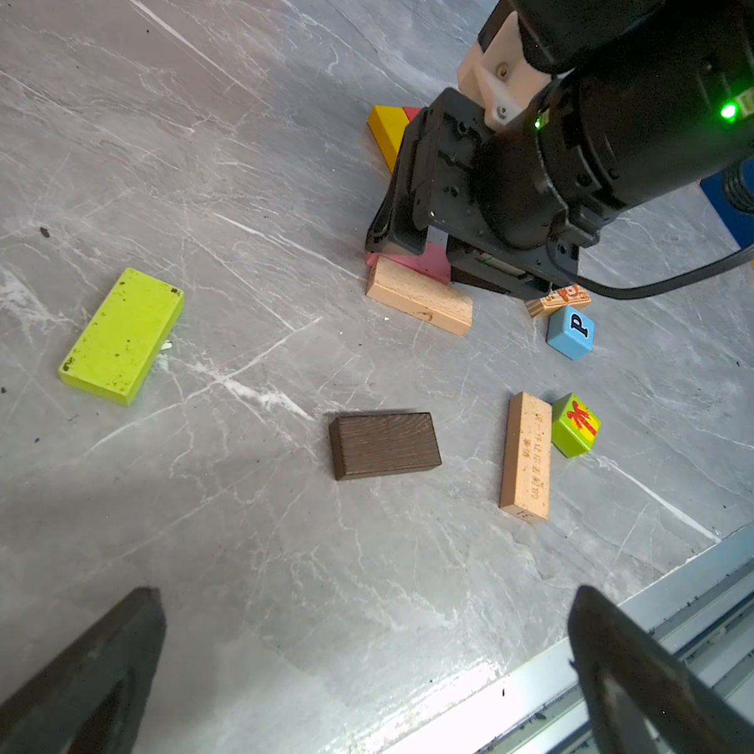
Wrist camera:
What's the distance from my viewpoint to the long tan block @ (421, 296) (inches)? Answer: It's 11.3 in away.
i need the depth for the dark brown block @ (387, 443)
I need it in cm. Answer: That's 23.2 cm.
